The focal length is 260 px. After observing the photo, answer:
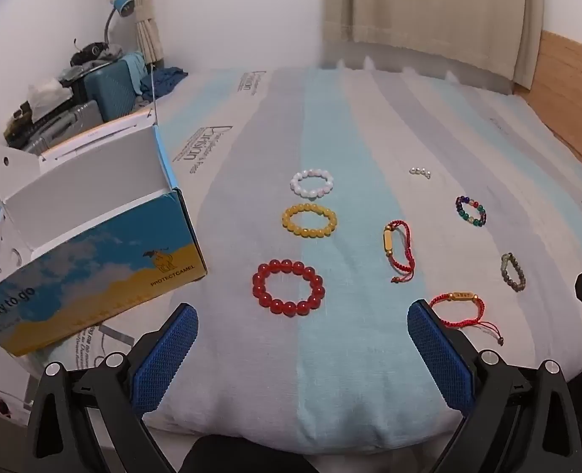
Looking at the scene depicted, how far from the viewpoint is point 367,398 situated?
190 mm

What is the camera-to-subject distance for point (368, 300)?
26.0cm

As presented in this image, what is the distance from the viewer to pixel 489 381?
0.163ft

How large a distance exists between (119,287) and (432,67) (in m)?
1.54

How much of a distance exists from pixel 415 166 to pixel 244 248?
14.19 inches

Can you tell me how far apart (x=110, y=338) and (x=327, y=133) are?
0.56m

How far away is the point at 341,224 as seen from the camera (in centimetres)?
34.0

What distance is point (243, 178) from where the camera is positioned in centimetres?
42.4

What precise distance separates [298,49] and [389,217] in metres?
1.11

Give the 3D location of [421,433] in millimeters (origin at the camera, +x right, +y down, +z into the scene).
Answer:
(118, 183, 165)

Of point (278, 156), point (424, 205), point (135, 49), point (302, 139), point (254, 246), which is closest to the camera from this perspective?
point (254, 246)

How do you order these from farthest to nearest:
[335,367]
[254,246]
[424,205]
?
1. [424,205]
2. [254,246]
3. [335,367]

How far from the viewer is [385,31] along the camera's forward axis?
821 mm

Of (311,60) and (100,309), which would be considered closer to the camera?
(100,309)

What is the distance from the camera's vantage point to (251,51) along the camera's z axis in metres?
1.03

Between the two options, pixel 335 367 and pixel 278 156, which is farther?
pixel 278 156

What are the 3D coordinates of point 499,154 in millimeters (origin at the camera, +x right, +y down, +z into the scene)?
(581, -230, 525)

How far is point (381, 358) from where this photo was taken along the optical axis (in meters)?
0.21

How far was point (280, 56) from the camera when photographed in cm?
105.0

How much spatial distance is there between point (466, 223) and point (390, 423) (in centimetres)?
30.4

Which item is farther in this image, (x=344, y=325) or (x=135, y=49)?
(x=135, y=49)

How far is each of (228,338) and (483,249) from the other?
0.35 m

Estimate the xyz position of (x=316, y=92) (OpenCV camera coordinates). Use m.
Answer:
(0.085, -0.513, 0.823)
